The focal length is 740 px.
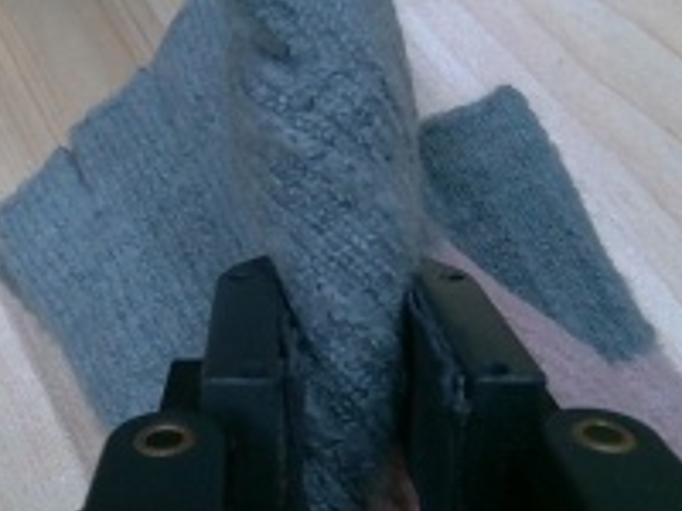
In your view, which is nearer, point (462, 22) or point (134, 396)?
point (134, 396)

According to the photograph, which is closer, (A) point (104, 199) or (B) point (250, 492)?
(B) point (250, 492)

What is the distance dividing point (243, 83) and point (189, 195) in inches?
2.37

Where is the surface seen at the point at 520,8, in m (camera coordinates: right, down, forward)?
(0.042, -0.058, 0.179)

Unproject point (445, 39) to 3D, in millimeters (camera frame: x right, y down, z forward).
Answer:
(24, -51, 177)

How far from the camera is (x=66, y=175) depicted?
0.163 metres

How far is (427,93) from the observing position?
17.3 cm

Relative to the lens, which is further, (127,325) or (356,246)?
(127,325)

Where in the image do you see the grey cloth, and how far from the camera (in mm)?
(274, 199), 96 mm

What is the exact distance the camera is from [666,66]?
0.581 feet

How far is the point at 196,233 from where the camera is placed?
150 mm

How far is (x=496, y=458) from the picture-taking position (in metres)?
0.075

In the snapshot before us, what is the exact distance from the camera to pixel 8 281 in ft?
0.524

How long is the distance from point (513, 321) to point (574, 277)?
0.057 feet

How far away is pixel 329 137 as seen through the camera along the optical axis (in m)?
0.096

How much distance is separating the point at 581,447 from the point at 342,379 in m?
0.033

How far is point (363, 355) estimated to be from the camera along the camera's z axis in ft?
0.307

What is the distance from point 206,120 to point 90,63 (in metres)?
0.040
